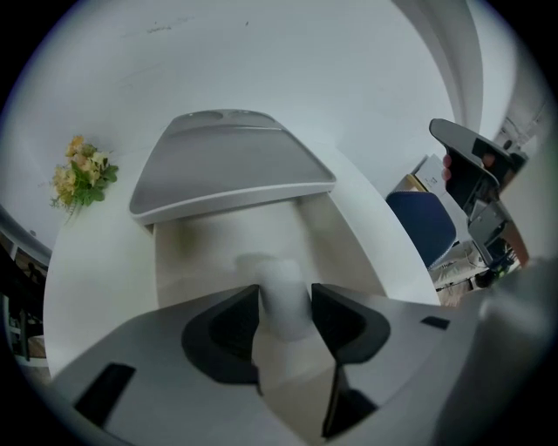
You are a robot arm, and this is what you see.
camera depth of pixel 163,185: 8.5 cm
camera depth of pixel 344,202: 24.6 cm
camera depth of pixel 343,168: 32.7 cm
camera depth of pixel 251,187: 10.2 cm
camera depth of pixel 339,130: 37.1 cm
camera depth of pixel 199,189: 9.1 cm
